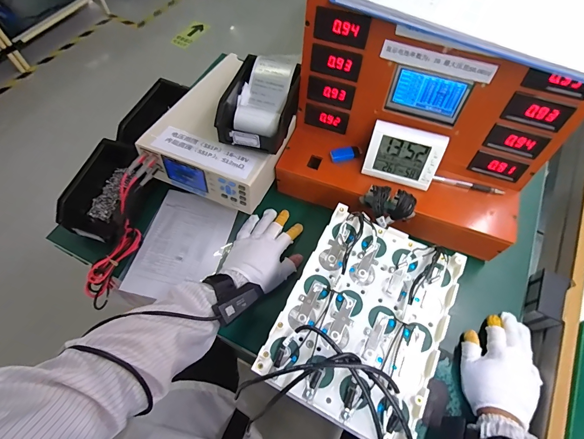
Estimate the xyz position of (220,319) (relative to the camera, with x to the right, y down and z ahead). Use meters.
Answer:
(-0.094, 0.131, 0.434)

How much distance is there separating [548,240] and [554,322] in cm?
23.2

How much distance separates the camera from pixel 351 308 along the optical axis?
0.395m

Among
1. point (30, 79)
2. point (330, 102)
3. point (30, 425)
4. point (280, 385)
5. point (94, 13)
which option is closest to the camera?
point (30, 425)

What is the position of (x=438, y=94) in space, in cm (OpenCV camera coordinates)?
(21.8, -18.6, 49.3)

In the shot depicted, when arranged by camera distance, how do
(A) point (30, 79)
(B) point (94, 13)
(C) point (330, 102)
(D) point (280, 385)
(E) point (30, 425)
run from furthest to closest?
(B) point (94, 13), (A) point (30, 79), (C) point (330, 102), (D) point (280, 385), (E) point (30, 425)

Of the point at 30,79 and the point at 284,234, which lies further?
the point at 30,79

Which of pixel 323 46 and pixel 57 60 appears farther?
pixel 57 60

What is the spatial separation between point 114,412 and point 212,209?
15.45 inches

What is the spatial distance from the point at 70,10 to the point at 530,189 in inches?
96.89

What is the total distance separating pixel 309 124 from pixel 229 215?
0.227 metres

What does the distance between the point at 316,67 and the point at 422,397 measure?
471mm

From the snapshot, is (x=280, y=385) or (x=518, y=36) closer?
(x=280, y=385)

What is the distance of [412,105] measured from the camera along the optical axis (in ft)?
1.702

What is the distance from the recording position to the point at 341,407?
0.344 meters

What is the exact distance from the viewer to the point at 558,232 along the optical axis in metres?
0.658

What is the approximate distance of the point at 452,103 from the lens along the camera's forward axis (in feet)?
1.623

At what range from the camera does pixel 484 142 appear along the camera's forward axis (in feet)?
1.676

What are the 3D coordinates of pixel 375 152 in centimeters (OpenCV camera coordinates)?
(13.5, -10.9, 53.4)

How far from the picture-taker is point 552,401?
45.5cm

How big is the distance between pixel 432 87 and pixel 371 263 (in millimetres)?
280

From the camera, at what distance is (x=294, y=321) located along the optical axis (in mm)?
389

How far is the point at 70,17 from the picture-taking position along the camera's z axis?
78.73 inches
